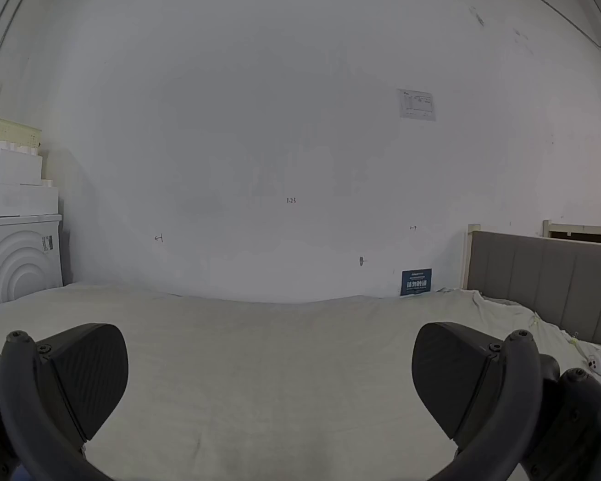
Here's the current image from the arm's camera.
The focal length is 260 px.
Quick one: depth of the point at (432, 150)? Roughly is fine.
Answer: about 121 cm
What depth does the camera see the point at (233, 204) at? Roughly is fine.
Answer: about 116 cm
In terms of depth, which comes first from the camera: the point at (242, 212) or the point at (427, 355)?
Answer: the point at (427, 355)
The point at (372, 287) — depth? Roughly is fine.
Answer: about 126 cm
I'd like the distance from the camera to the point at (248, 276). Roughly is fine.
Answer: about 120 cm
I'd like to know the distance between the point at (372, 287) and the point at (248, 276). Roughly is fine.
Answer: about 60 cm
Check: the point at (214, 232) nearer than 200 cm to camera? Reply YES or NO.
Answer: YES
